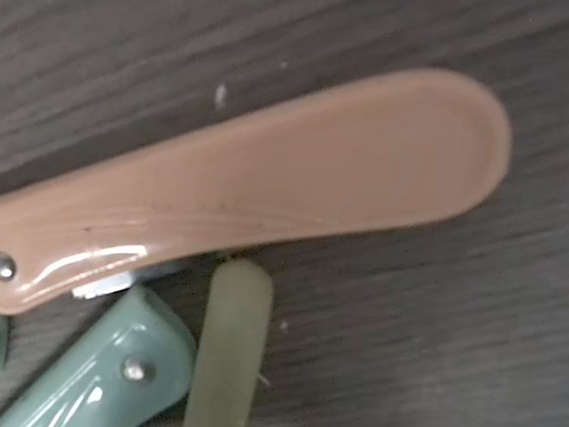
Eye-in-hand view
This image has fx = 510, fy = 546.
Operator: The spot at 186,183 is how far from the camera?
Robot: From where the picture was taken, the spot at 186,183 is about 8.9 centimeters away.
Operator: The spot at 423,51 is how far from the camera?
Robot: From where the picture was taken, the spot at 423,51 is about 9.3 centimeters away.
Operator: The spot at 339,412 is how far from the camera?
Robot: From where the picture was taken, the spot at 339,412 is about 10.5 centimeters away.
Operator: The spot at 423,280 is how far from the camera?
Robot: From where the picture was taken, the spot at 423,280 is about 10.0 centimeters away.
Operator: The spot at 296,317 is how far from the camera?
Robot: From where the picture was taken, the spot at 296,317 is about 10.1 centimeters away.
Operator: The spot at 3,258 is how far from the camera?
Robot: From where the picture was taken, the spot at 3,258 is about 9.2 centimeters away.
